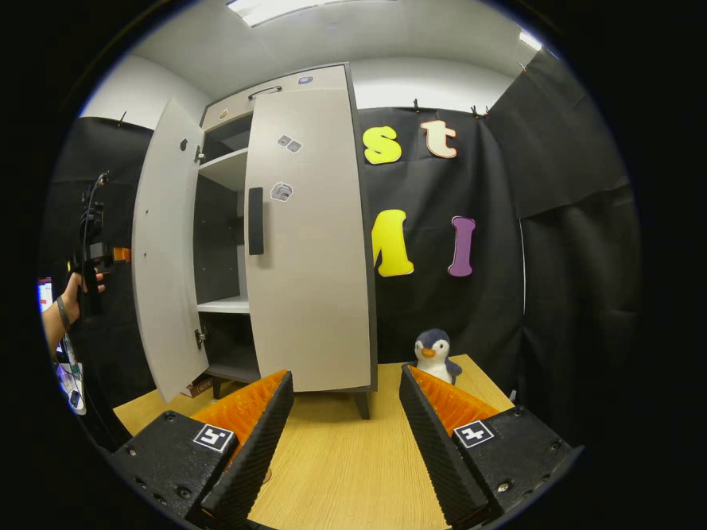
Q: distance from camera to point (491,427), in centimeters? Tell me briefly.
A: The depth of point (491,427) is 6.0 cm.
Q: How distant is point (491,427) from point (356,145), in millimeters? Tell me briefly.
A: A straight line from point (356,145) to point (491,427) would be 547 mm long.
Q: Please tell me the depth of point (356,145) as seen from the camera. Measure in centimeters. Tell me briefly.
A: From where the picture was taken, point (356,145) is about 45.9 cm away.
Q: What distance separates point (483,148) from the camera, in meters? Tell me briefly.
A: The z-distance from the camera to point (483,148) is 0.940 m.
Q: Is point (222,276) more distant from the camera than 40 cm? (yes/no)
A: Yes.
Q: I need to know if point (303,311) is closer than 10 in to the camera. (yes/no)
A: No.
